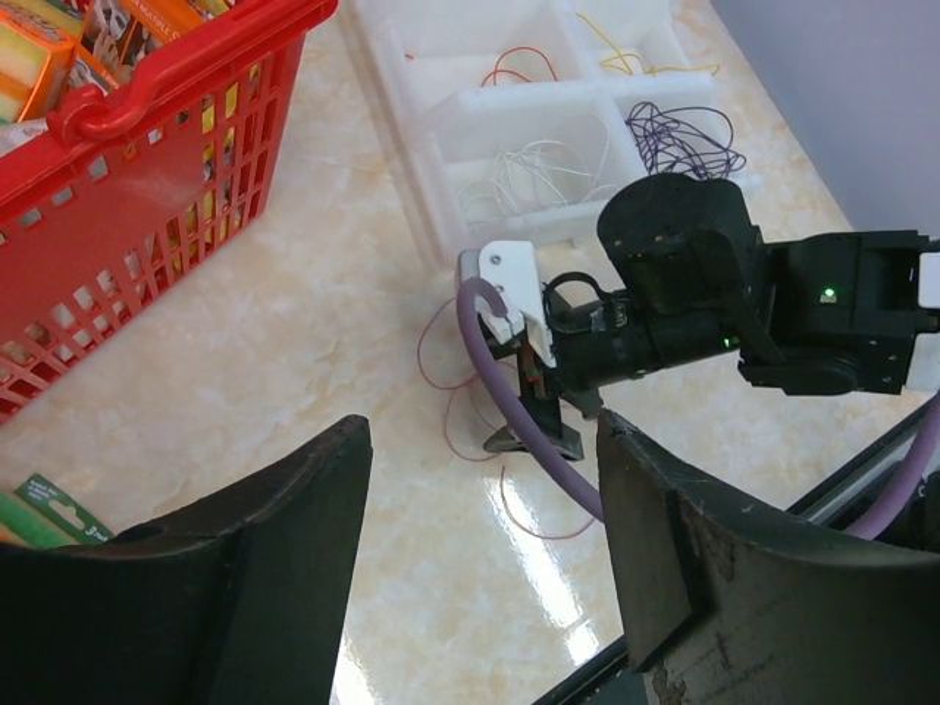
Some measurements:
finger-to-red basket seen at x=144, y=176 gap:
23.6 centimeters
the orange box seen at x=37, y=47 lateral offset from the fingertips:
26.1 centimeters to the left
